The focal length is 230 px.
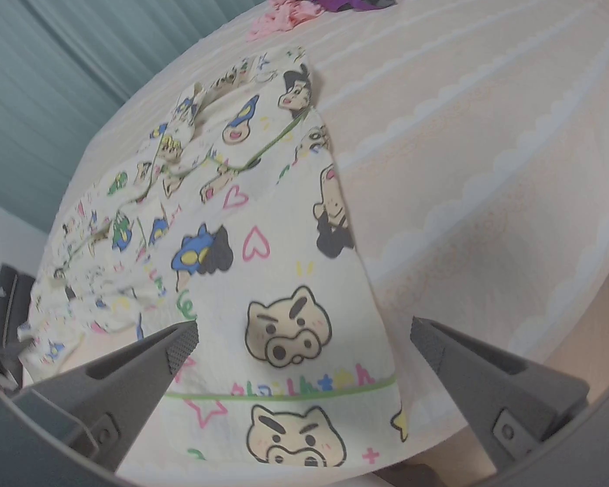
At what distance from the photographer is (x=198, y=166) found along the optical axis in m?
0.202

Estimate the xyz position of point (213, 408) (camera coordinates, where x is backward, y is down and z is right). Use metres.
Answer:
(-0.109, 0.095, -0.050)

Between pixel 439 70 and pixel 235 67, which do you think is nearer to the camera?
pixel 439 70

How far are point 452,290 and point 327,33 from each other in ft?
1.256

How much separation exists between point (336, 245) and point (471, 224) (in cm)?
7.6

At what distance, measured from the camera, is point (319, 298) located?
0.391 ft

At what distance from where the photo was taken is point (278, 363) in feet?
0.370

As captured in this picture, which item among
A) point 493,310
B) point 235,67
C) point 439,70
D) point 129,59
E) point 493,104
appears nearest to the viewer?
point 493,310

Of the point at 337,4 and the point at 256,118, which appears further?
the point at 337,4

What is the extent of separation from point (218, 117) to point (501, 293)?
1.068ft

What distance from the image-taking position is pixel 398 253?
11.7 cm

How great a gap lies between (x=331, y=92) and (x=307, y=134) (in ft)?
0.251

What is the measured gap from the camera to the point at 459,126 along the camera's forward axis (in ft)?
0.419

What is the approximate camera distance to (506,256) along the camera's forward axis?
0.093 meters

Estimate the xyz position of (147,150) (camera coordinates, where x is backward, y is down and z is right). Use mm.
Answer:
(-286, -138, -245)

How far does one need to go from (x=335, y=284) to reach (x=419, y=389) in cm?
6.6

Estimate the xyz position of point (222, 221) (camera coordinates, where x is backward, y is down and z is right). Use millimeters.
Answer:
(-154, -15, -58)

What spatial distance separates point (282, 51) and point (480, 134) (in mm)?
236

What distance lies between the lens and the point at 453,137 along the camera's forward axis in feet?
0.417

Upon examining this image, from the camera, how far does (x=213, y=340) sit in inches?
4.94

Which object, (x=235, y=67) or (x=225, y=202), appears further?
(x=235, y=67)

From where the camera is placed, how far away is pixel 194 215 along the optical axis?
174 mm

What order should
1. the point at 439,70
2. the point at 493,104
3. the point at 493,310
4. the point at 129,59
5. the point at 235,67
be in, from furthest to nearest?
the point at 129,59
the point at 235,67
the point at 439,70
the point at 493,104
the point at 493,310
